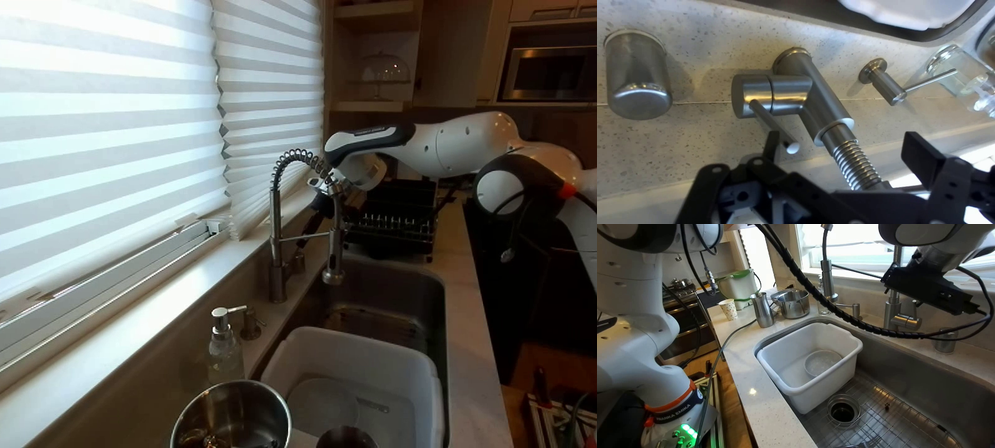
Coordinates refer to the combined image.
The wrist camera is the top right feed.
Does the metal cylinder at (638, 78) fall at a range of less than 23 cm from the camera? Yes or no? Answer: yes
